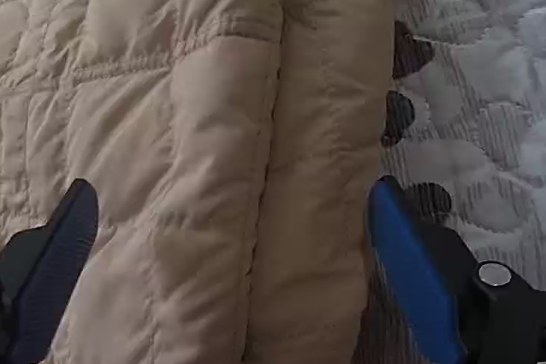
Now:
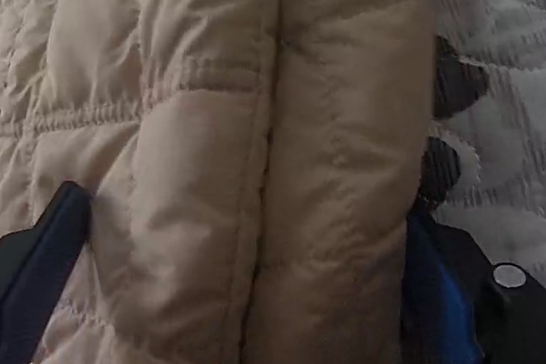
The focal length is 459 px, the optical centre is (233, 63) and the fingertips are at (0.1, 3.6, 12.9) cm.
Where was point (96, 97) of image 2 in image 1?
[133, 52]
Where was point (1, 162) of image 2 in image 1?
[38, 111]
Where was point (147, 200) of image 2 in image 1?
[193, 112]
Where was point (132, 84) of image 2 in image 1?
[165, 40]
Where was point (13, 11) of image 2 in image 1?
out of view
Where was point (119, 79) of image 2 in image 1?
[154, 36]
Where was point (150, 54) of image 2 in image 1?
[186, 16]
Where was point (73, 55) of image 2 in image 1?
[113, 21]
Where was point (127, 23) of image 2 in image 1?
out of view
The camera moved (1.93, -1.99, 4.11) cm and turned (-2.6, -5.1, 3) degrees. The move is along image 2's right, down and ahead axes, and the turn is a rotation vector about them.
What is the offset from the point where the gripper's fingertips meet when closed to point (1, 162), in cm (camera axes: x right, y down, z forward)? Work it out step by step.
Same point in image 1: (38, 111)
Lens distortion: too large to triangulate
Depth by eye ≈ 15.6 cm
Right of the camera ≈ -8.8 cm
Down from the camera ≈ 3.8 cm
From the fingertips = (right, down, depth) - fingertips = (-8.8, 3.8, 15.6) - (0.1, 3.6, 12.9) = (-8.9, 0.2, 2.7) cm
Would the fingertips close on that exact spot? no
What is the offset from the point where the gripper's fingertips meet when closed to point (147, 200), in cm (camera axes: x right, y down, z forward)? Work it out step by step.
Same point in image 1: (193, 112)
Lens distortion: small
Without the rotation = (193, 112) rotated by (2.6, 5.1, -3) degrees = (236, 92)
Shift in y = 92 - 200 = -108 px
Pixels from centre = 92 - 63 = 29 px
Depth = (focal length × move down - pixels from centre × move ahead) / shift = (459 × (-1.99) - 29 × 4.11) / (-108) = (-913.41 - 119.19) / (-108) = -1032.6 / (-108) = 9.6 cm
Right of the camera ≈ -1.9 cm
Down from the camera ≈ 3.0 cm
From the fingertips = (right, down, depth) - fingertips = (-1.9, 3.0, 9.6) - (0.1, 3.6, 12.9) = (-2.0, -0.6, -3.3) cm
Would the fingertips close on that exact spot? maybe
